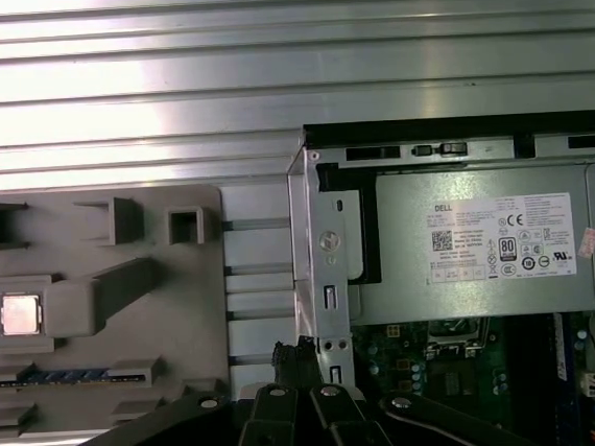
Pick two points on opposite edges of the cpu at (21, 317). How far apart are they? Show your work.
Real span ≈ 3.4 cm
Endpoints: (21, 295), (21, 334)
Span in the image = 334 - 295 = 39 px
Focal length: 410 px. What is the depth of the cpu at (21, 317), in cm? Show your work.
Distance = focal length * real span / span in the image = 410 * 3.4 / 39 = 35.7 cm
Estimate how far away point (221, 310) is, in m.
0.363
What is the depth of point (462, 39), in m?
0.377
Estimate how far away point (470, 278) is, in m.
0.212
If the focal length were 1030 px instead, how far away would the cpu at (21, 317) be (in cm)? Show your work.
Distance = focal length * real span / span in the image = 1030 * 3.4 / 39 = 89.8 cm
